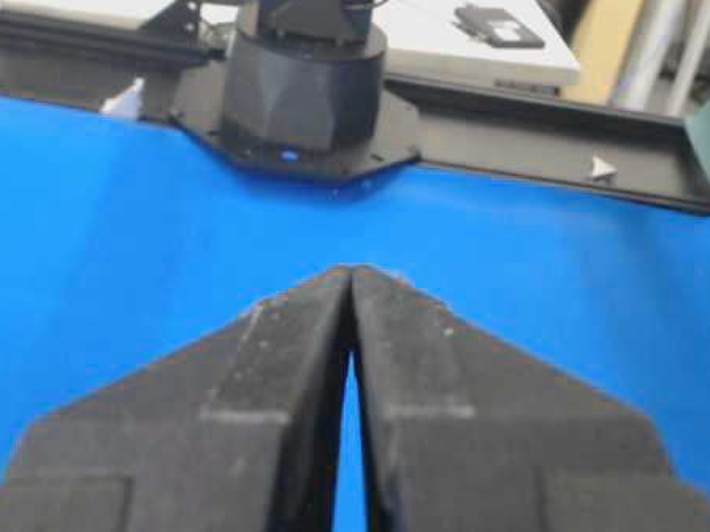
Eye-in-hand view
Measured from the camera, the spot at 129,250 is 0.657 m away.
Measured from the camera, the spot at 685,16 is 2.534 m away.
Measured from the camera, the spot at 167,46 is 0.917 m away.
Measured from the camera, the spot at 454,67 is 1.098 m away.
Measured from the camera, the spot at 327,129 is 0.762 m away.
Measured from the camera, the spot at 362,222 is 0.742 m away.
